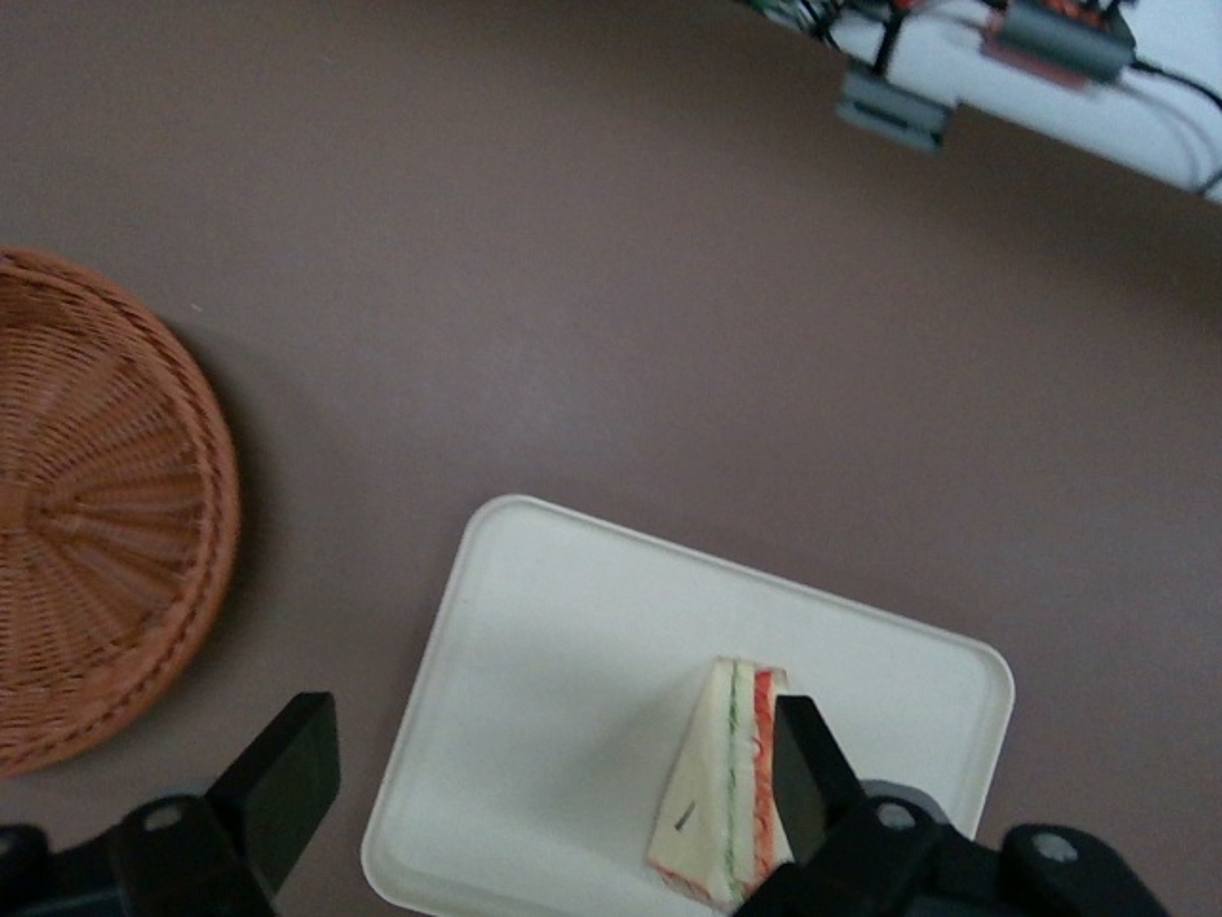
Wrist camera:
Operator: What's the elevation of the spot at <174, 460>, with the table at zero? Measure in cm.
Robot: 1.7
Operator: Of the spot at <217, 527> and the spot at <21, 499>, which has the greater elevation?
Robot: spot at <217, 527>
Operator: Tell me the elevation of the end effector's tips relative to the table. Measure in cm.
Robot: 31.5
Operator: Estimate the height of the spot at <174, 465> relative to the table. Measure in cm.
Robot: 1.7
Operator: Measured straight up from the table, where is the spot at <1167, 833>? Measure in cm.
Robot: 0.0
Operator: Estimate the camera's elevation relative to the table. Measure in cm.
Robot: 48.1
